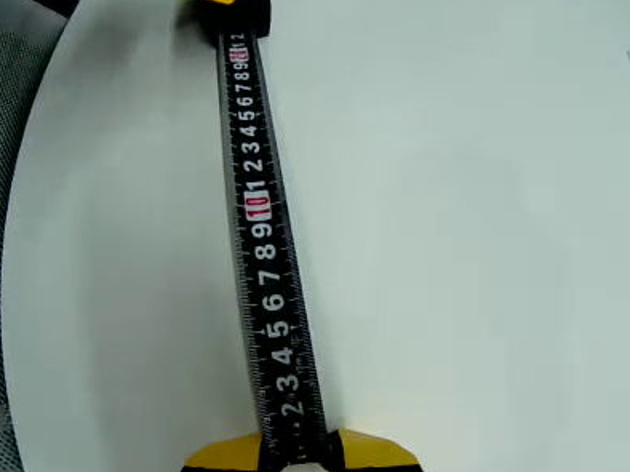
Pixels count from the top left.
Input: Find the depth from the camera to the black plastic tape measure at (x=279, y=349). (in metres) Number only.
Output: 0.116
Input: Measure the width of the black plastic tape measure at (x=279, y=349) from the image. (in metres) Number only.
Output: 0.022
